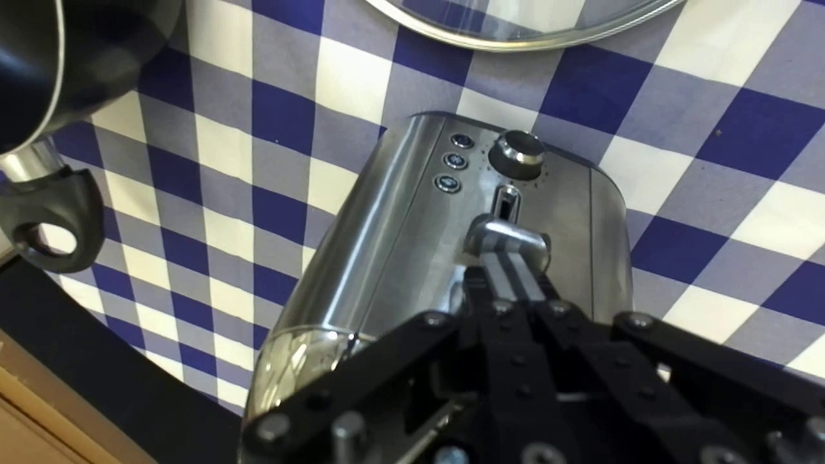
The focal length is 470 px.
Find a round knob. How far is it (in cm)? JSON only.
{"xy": [517, 154], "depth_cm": 22.7}
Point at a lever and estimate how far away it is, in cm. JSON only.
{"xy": [515, 229], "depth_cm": 18.5}
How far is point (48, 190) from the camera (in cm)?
26.1
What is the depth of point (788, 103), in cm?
23.5
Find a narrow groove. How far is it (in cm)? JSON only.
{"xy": [506, 203], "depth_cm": 21.6}
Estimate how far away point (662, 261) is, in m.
0.30
